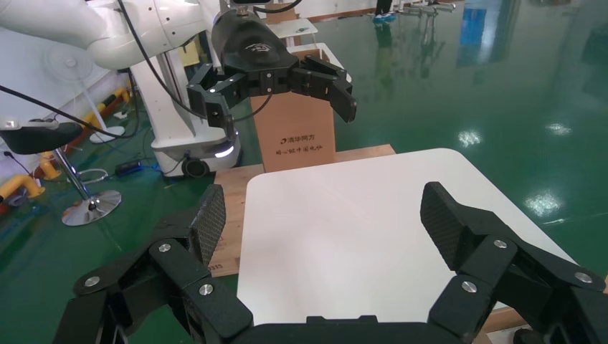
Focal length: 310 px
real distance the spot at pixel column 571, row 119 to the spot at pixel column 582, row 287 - 7 ft.
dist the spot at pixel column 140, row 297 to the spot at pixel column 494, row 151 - 5 ft.
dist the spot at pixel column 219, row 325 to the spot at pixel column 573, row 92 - 8 ft.
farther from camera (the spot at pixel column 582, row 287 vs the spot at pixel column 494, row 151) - The spot at pixel column 494, row 151.
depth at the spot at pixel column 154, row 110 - 4 ft.
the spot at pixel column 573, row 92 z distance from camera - 6 ft.
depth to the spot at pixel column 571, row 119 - 5 ft.
